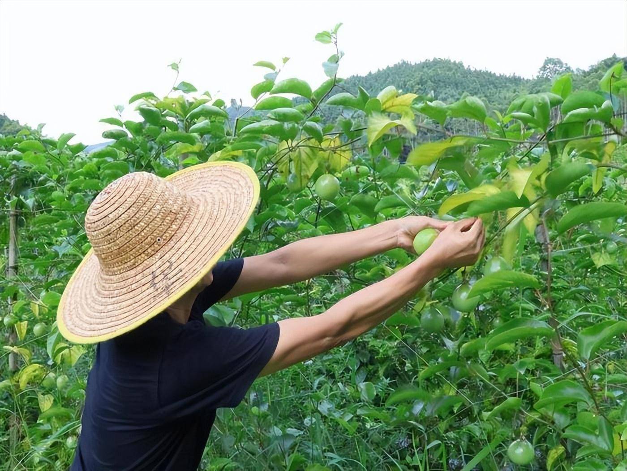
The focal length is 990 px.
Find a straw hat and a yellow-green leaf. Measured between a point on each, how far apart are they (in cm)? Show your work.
Straw hat: at (152, 245), depth ≈ 181.3 cm
Yellow-green leaf: at (434, 150), depth ≈ 172.2 cm
Gap in the image plane ≈ 53.3 cm
Depth gap = 181.3 - 172.2 = 9.1 cm
Straight-line distance = sqrt(gap in the image plane^2 + depth gap^2) = sqrt(53.3^2 + 9.1^2) = 54.1 cm
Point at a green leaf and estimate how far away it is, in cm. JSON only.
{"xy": [517, 331], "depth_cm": 168.3}
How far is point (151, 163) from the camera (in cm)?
260.2
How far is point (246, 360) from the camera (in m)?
1.817
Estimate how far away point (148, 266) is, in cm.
180.5
